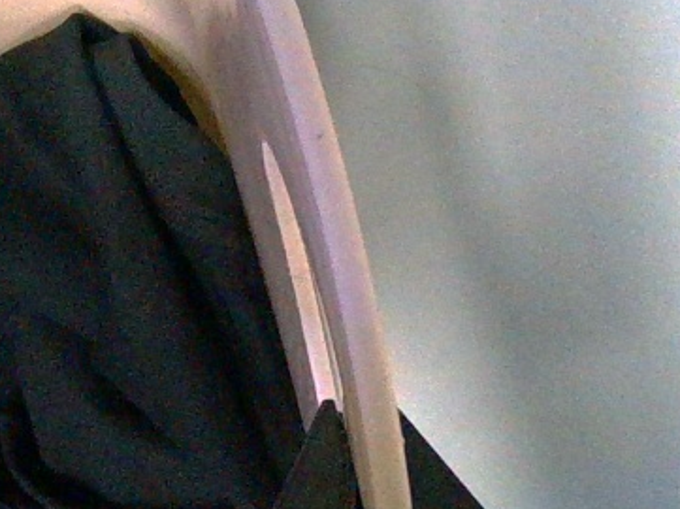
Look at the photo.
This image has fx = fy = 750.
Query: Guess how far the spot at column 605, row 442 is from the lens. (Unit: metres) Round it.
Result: I'd estimate 0.31 m.
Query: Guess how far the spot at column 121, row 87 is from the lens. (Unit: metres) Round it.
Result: I'd estimate 0.19 m.
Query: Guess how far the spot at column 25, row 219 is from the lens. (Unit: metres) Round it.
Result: I'd estimate 0.20 m.
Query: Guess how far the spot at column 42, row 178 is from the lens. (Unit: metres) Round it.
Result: I'd estimate 0.20 m.
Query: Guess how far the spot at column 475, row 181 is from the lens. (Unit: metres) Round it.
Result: I'd estimate 0.30 m.
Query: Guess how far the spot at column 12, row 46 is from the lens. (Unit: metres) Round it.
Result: I'd estimate 0.20 m.
